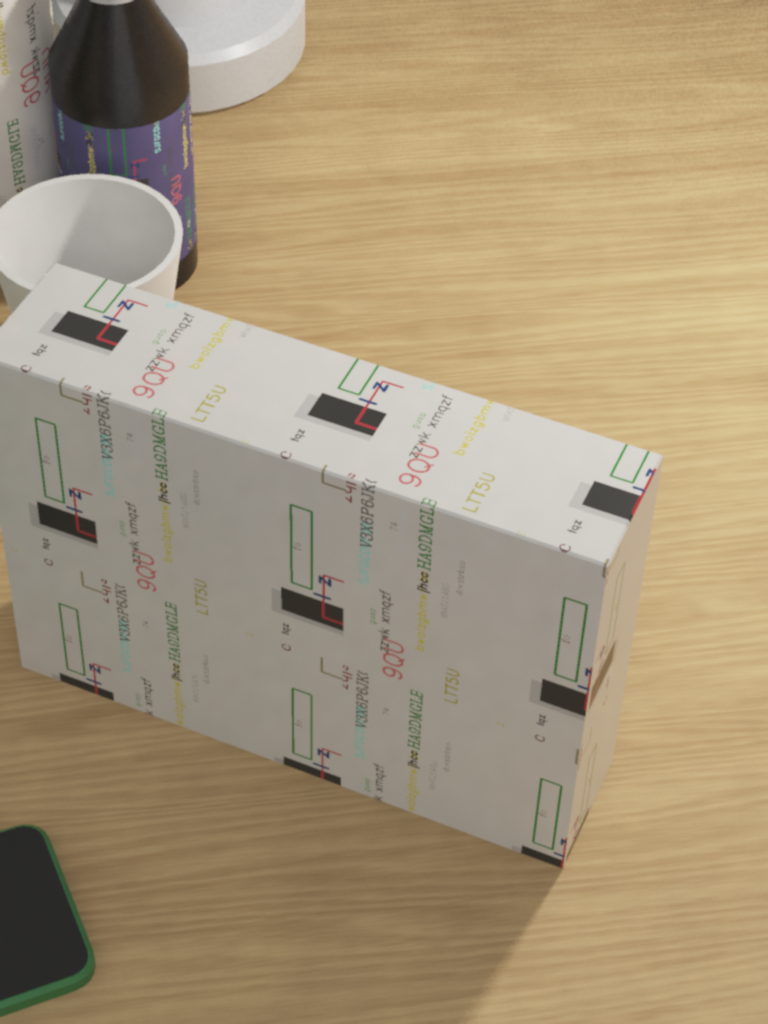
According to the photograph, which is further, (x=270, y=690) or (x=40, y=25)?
(x=40, y=25)

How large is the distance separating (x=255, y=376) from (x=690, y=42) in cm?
50.3

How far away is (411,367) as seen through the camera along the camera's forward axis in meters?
0.948

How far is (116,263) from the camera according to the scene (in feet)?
3.067

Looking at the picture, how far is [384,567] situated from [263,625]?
6.7 centimetres

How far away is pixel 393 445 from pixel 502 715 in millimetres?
103

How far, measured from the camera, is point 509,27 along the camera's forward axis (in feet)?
3.701

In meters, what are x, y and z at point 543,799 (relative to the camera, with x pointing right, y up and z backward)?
(0.055, -0.099, -0.746)

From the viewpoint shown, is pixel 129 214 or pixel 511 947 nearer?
pixel 511 947

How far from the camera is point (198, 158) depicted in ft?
3.432

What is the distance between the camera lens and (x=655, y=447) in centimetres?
91.8

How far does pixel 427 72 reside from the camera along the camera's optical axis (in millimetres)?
1099

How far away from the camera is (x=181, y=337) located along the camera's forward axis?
0.718 metres

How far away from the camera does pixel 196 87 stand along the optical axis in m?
1.054

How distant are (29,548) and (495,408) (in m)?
0.183

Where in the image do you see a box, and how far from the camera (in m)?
[321, 557], 0.707 m

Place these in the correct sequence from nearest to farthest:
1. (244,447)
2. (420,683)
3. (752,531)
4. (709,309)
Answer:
(244,447) → (420,683) → (752,531) → (709,309)

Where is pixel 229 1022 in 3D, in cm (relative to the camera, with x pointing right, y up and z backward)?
(-5.2, -17.0, -72.5)
